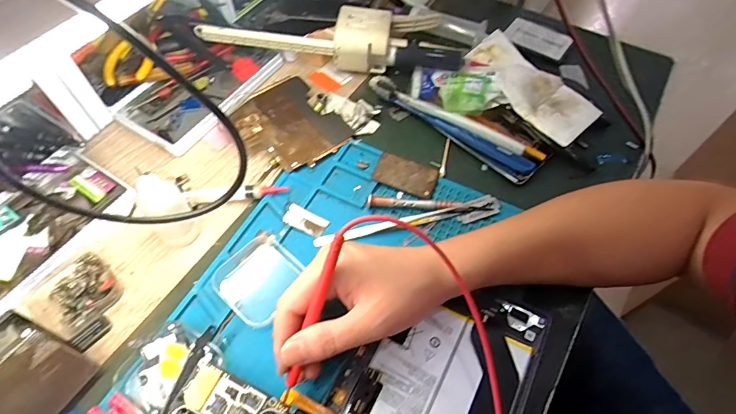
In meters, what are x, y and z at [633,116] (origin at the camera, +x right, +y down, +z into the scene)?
(0.264, -0.090, 0.431)

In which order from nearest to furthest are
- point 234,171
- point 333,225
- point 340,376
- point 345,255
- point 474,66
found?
1. point 345,255
2. point 340,376
3. point 333,225
4. point 234,171
5. point 474,66

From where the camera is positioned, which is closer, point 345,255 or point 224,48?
point 345,255

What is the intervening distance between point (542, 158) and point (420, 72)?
16.7cm

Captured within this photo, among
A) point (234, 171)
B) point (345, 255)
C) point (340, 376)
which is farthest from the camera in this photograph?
point (234, 171)

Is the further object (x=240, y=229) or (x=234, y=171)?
(x=234, y=171)

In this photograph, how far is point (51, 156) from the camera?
0.428m

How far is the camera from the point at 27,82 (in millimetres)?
386

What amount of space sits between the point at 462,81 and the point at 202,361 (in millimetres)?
370

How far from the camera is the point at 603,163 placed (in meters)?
0.435

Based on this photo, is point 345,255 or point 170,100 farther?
point 170,100

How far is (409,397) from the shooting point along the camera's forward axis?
315 mm

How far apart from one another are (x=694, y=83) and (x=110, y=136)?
812 mm

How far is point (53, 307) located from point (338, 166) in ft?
0.903

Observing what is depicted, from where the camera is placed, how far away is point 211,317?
353 millimetres

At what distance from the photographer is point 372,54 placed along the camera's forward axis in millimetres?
475

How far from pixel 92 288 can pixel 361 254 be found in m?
0.242

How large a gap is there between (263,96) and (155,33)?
0.550ft

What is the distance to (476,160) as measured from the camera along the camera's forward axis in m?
0.441

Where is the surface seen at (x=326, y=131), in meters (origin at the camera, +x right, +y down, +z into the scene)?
(-0.044, -0.080, 0.459)

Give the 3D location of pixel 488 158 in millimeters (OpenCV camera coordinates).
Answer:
(121, -49, 436)

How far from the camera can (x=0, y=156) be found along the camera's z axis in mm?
427

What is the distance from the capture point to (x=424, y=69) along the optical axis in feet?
1.618
